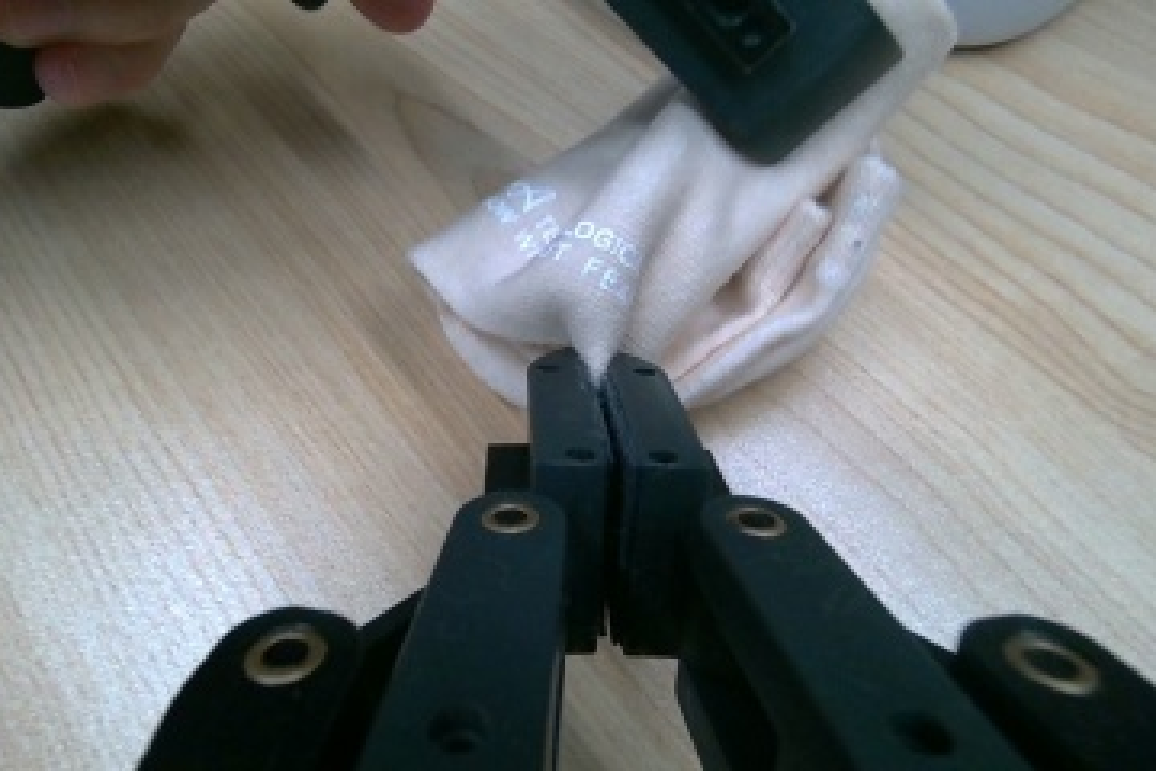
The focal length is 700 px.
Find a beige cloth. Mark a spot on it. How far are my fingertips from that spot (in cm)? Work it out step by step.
Where the fingertips would meet: at (587, 425), depth ≈ 11.2 cm
Beige cloth: at (672, 252), depth ≈ 9.4 cm
Ahead = object depth − fingertip depth = 9.4 − 11.2 = -1.8 cm
Right of the fingertips ≈ 1.0 cm
Down from the fingertips ≈ -2.4 cm
Distance = √(ahead² + right² + down²) = √((-1.8)² + 1.0² + (-2.4)²) = 3.2 cm
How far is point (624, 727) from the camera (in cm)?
9.5
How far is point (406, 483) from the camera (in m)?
0.113
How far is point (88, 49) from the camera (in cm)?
12.1
